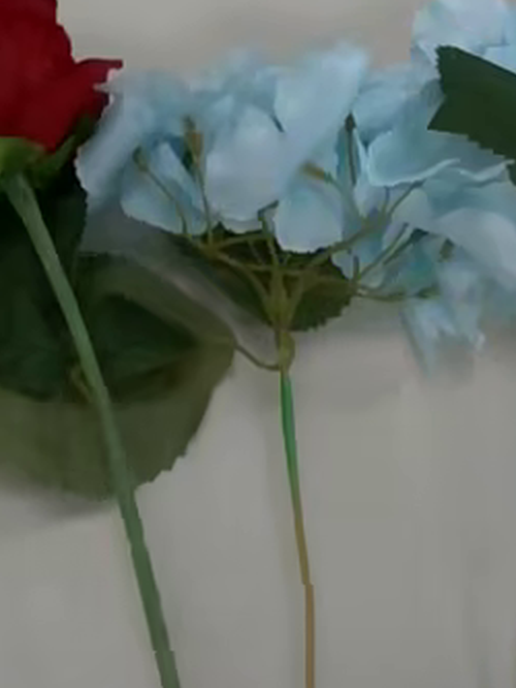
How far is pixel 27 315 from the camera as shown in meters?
0.26

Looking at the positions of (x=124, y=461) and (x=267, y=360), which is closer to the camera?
(x=124, y=461)

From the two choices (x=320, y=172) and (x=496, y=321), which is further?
(x=496, y=321)

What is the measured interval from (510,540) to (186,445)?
5.43 inches

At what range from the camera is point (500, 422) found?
1.119 ft

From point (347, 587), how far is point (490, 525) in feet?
0.22

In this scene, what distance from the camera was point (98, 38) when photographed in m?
0.30

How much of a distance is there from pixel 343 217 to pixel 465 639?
168mm

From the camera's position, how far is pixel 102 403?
254 mm

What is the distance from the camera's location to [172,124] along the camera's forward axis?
0.863 feet

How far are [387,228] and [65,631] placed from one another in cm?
17.1

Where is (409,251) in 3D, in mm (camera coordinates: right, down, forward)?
(55, -34, 296)

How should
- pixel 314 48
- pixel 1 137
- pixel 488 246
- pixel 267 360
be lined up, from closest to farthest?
pixel 1 137
pixel 488 246
pixel 267 360
pixel 314 48

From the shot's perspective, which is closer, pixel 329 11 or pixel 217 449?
pixel 217 449

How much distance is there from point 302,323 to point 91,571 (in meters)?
0.11

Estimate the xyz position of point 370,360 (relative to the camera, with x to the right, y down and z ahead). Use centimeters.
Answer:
(4.4, 0.6, 32.4)

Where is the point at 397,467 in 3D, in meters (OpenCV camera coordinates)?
(0.053, 0.047, 0.321)

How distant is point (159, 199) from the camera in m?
0.27

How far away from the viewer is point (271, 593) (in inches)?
11.69

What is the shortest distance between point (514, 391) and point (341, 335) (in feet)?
0.27

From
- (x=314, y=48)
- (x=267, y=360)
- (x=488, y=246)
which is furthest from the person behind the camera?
(x=314, y=48)

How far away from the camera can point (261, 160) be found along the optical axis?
231 millimetres

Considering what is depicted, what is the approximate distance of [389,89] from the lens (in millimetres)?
268
